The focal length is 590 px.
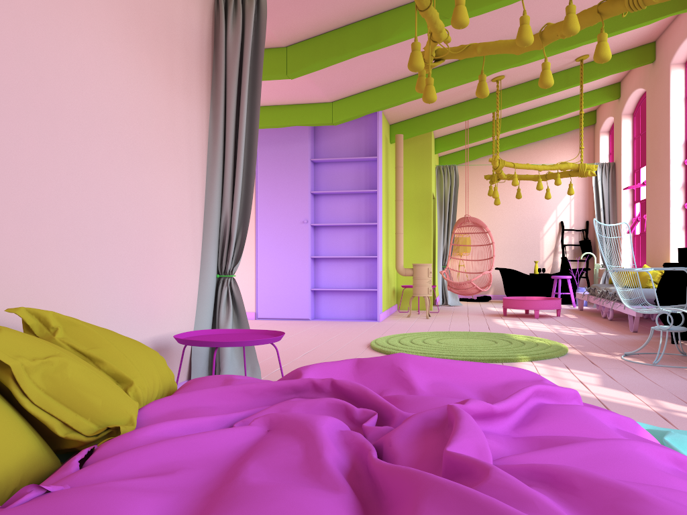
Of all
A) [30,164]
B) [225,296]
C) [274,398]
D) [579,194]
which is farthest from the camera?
[579,194]

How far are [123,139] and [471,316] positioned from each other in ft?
23.2

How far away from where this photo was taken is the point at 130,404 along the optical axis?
5.70 feet

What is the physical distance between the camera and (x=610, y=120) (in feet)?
39.3

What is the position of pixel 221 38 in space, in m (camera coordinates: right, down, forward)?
(-0.83, -1.54, 4.04)

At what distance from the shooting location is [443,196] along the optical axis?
11720 mm

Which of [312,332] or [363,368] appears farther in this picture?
[312,332]

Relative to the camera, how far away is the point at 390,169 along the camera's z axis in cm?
966

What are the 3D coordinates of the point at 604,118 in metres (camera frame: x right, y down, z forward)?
(5.29, -2.97, 12.08)

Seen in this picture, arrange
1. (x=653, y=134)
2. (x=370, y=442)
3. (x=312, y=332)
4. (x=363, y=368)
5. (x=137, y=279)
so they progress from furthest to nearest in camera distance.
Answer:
1. (x=653, y=134)
2. (x=312, y=332)
3. (x=137, y=279)
4. (x=363, y=368)
5. (x=370, y=442)

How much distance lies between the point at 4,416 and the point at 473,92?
8.56 meters

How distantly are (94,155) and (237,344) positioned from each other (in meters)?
1.13

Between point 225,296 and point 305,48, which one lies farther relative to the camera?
point 305,48

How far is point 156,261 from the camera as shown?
3356 mm

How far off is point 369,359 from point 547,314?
26.3 ft

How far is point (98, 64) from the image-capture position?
2827 mm

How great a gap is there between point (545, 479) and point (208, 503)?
680 millimetres

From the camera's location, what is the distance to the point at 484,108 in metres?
9.32

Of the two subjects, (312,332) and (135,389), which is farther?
(312,332)

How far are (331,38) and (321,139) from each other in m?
3.18

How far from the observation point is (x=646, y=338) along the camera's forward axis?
258 inches

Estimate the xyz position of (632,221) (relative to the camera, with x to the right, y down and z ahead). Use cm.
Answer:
(518, -77, 1066)

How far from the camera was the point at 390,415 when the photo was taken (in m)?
1.72
